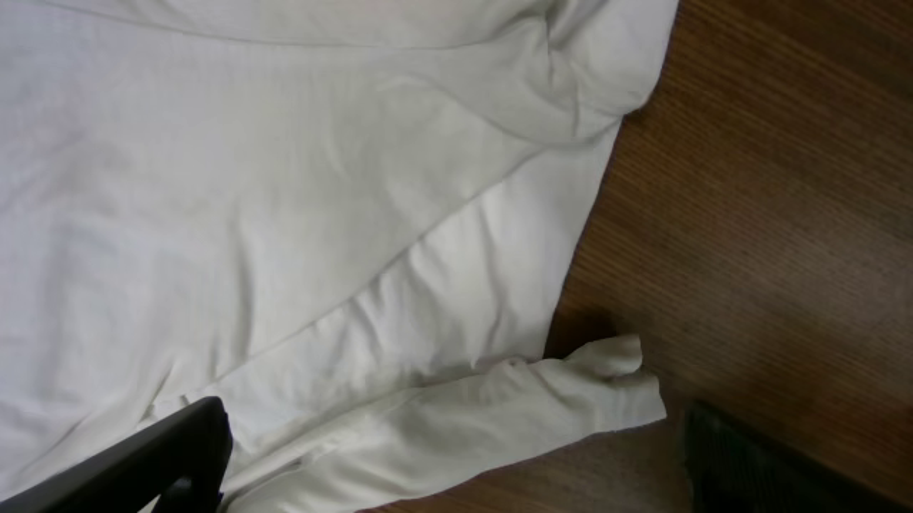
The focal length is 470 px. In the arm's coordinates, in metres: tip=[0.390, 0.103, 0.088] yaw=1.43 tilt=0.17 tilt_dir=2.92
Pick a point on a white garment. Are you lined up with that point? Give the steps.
White garment: pixel (246, 141)
Going straight down, the gripper lands at: (452, 274)
Gap right in the image ≈ -0.068 m
Gap up in the image ≈ 0.052 m
Image right, in the arm's axes = (cos(yaw), sin(yaw)) = (cos(1.43), sin(1.43)) = (0.140, 0.990)
Image up, in the arm's axes = (-sin(yaw), cos(yaw)) = (-0.990, 0.140)
Move = gap right × image right + gap up × image up = -0.068 × (0.140, 0.990) + 0.052 × (-0.990, 0.140) = (-0.061, -0.060) m
Target = tip + move = (0.390, 0.103) + (-0.061, -0.060) = (0.329, 0.043) m
Length of the move = √((-0.061)² + (-0.060)²) = 0.086 m
Lined up (within 0.02 m)? 0.086 ≥ 0.02, so no
